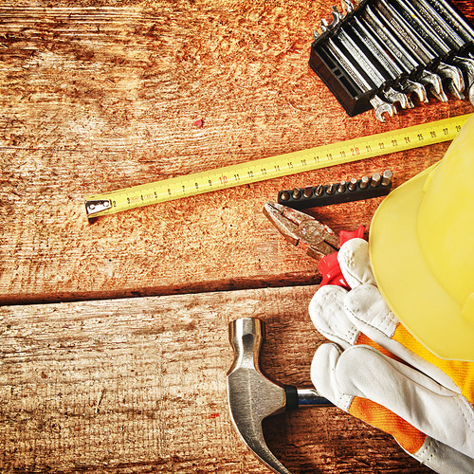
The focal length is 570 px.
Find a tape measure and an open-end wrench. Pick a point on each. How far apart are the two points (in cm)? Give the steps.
Tape measure: pixel (273, 168), depth ~ 43.4 cm
Open-end wrench: pixel (366, 63), depth ~ 43.2 cm
Gap across the image ~ 10.6 cm
Depth gap = 43.4 - 43.2 = 0.2 cm
Distance = sqrt(gap across the image**2 + depth gap**2) = sqrt(10.6**2 + 0.2**2) = 10.6 cm
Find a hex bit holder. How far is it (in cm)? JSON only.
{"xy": [337, 191], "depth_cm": 42.1}
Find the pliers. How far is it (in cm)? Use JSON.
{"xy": [302, 229], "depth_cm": 40.9}
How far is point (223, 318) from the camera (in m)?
0.414
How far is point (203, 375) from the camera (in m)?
0.401
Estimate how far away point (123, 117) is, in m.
0.457
